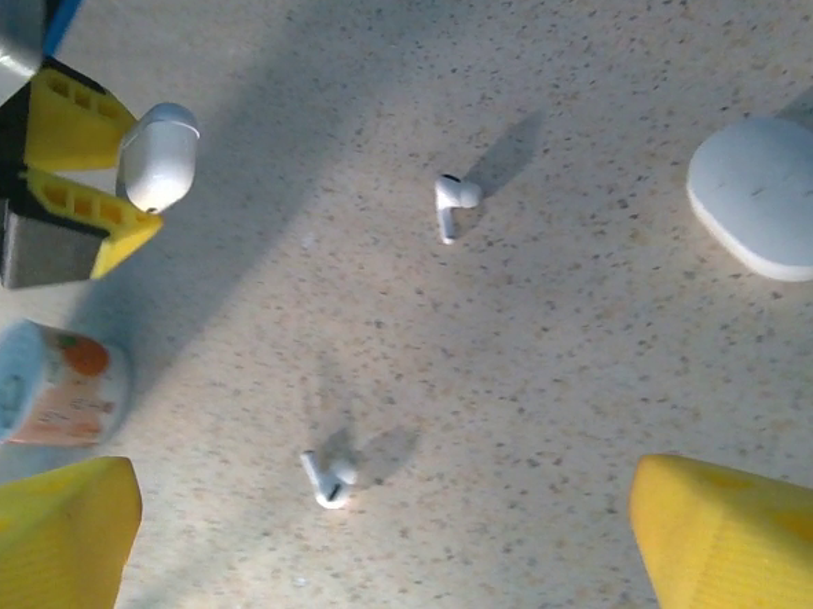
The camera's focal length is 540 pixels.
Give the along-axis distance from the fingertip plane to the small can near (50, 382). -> About 18.2 centimetres.
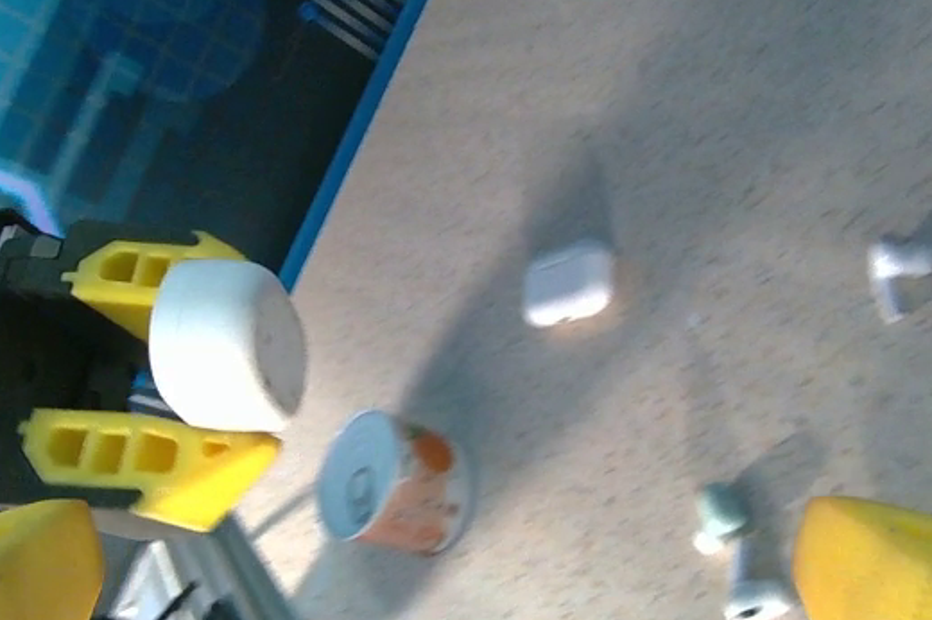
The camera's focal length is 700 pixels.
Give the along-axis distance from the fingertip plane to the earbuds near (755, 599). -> About 11.1 centimetres.
